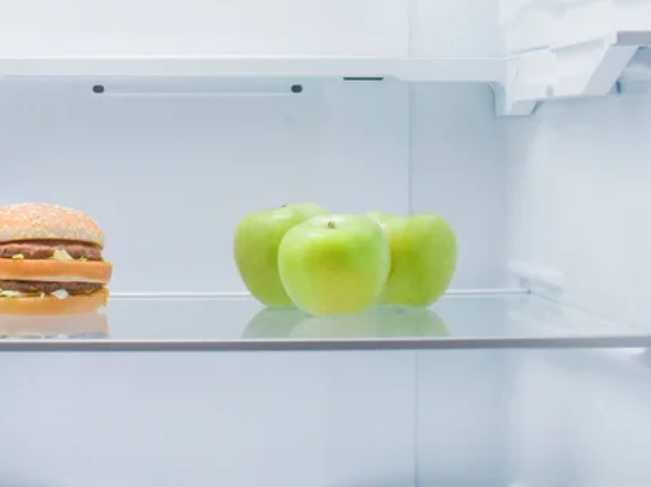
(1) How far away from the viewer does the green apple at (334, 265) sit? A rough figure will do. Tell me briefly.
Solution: Roughly 1.15 m.
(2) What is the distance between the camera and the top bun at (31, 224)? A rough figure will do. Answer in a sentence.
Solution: That's 1.16 m.
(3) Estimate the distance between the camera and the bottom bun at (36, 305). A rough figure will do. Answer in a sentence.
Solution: The camera is 1.15 m from the bottom bun at (36, 305).
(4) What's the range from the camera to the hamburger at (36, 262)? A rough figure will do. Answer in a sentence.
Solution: The camera is 1.14 m from the hamburger at (36, 262).
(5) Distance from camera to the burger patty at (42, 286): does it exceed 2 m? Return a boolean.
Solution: false
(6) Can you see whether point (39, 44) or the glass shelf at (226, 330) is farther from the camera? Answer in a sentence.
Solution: Point (39, 44) is deeper.
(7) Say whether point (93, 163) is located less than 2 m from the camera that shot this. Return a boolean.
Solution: true
